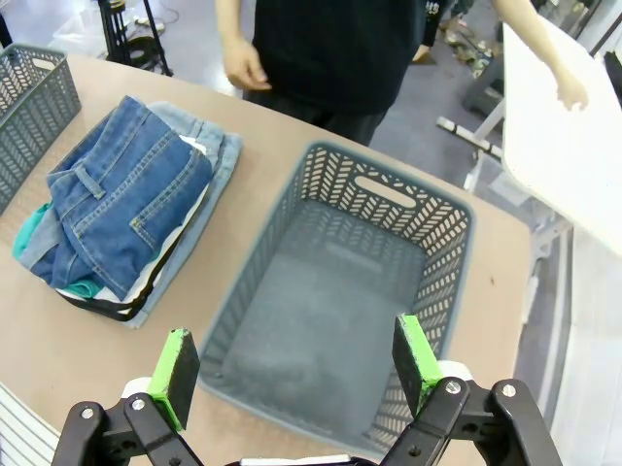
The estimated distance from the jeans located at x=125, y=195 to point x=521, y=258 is sixty centimetres.
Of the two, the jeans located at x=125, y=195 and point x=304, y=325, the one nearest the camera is the jeans located at x=125, y=195.
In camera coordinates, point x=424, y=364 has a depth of eleven centimetres.
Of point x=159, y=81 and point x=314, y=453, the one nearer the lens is point x=314, y=453.
